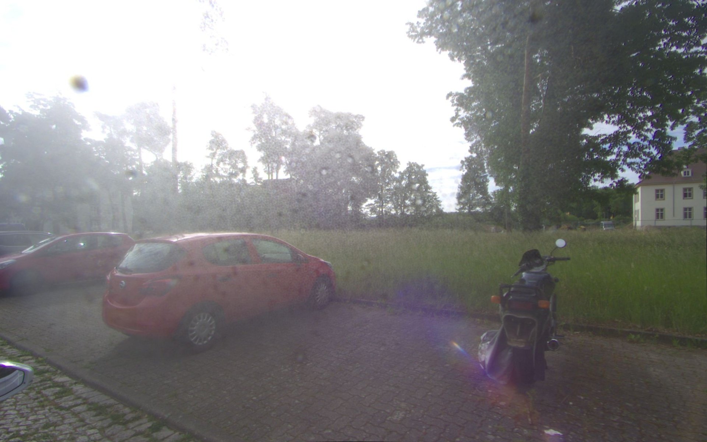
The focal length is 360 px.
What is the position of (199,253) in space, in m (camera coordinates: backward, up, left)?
(-4.77, -0.33, 2.03)

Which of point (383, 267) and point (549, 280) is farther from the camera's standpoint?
point (383, 267)

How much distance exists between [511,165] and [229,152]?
63.5m

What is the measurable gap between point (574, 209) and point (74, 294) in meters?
27.4

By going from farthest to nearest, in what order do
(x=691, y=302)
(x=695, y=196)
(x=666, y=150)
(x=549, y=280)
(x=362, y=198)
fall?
(x=695, y=196)
(x=362, y=198)
(x=666, y=150)
(x=691, y=302)
(x=549, y=280)

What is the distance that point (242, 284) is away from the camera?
515cm

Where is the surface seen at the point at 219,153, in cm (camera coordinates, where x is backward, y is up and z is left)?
(-7756, 1537, 2879)

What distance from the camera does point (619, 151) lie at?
23627 mm

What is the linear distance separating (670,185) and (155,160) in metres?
100

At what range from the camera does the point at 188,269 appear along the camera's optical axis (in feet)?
15.1

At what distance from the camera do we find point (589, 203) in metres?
22.0

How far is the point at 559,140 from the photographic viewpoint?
1738 centimetres

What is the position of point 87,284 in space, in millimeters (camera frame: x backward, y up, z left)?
(-10311, -1571, 7614)

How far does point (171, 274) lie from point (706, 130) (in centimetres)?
5294

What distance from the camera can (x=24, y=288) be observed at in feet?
29.3

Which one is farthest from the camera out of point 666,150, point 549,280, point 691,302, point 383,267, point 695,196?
point 695,196

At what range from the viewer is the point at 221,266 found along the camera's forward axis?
5778 mm

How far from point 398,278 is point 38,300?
26.7 feet

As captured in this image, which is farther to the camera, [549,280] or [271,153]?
[271,153]

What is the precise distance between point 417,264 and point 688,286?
14.5ft

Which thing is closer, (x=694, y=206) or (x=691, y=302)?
(x=691, y=302)

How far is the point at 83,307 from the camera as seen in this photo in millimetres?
7453

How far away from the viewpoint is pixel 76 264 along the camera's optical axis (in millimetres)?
9885
